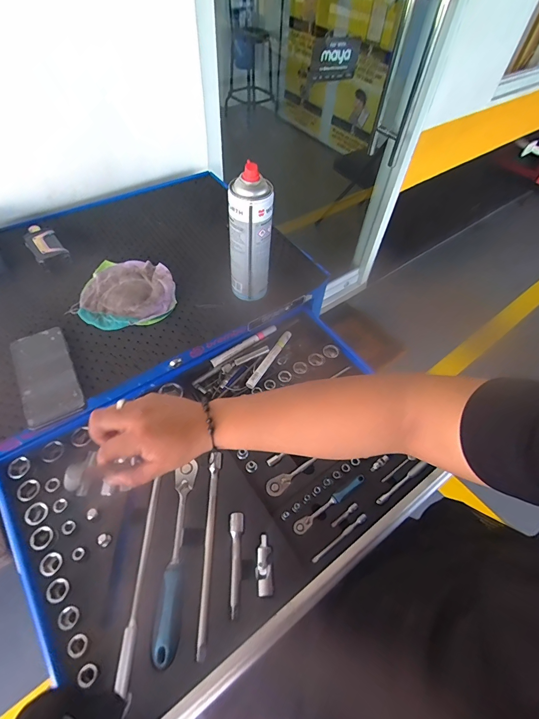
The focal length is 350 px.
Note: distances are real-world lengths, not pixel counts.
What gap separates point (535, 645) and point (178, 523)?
0.404 metres

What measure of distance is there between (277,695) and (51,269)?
2.338 ft

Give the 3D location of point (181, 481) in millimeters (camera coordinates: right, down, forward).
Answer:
(-130, 180, 515)

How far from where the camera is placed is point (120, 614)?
16.82 inches

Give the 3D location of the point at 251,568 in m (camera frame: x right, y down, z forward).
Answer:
(-0.024, 0.275, 0.459)

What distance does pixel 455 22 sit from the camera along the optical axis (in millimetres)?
1222

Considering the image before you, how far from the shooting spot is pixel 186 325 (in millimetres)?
588

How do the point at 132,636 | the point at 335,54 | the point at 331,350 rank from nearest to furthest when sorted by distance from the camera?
1. the point at 132,636
2. the point at 331,350
3. the point at 335,54

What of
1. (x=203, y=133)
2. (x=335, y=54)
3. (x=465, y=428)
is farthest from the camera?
(x=335, y=54)

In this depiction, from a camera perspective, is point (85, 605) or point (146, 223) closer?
point (85, 605)

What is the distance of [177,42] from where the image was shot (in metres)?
0.723

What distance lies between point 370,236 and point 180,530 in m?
1.613

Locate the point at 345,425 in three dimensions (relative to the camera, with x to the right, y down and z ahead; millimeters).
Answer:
(85, 73, 388)

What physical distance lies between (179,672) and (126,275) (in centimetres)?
57.5

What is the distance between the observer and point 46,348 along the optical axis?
529 mm

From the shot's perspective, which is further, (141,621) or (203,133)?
(203,133)

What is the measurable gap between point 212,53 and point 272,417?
81.0cm

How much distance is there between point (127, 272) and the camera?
2.065ft

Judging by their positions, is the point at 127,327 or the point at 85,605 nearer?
the point at 85,605

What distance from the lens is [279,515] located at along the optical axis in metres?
0.497

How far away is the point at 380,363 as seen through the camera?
1988 millimetres

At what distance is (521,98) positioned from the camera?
1.517 m

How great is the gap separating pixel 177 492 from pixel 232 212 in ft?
1.358
